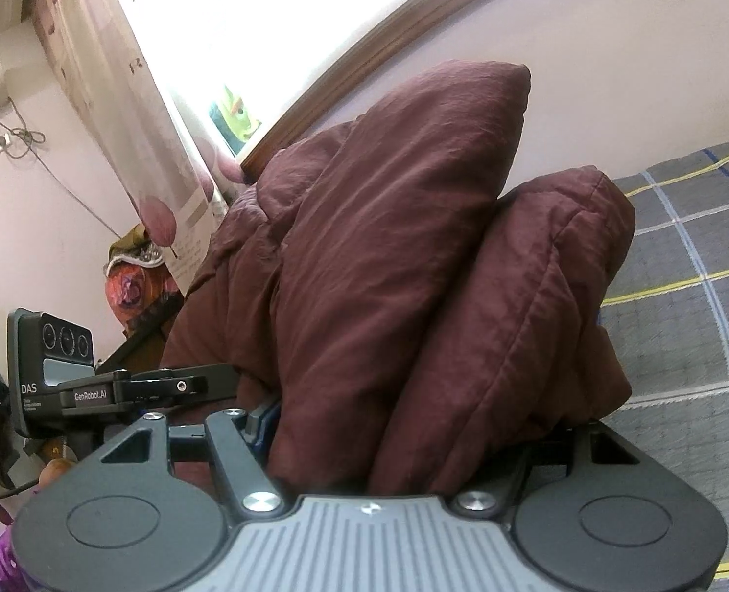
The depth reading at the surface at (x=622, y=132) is 13.9 in.
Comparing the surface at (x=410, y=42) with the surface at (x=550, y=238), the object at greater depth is the surface at (x=410, y=42).
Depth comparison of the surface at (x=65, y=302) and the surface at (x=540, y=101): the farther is the surface at (x=65, y=302).
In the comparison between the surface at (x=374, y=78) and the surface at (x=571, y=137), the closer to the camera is the surface at (x=571, y=137).
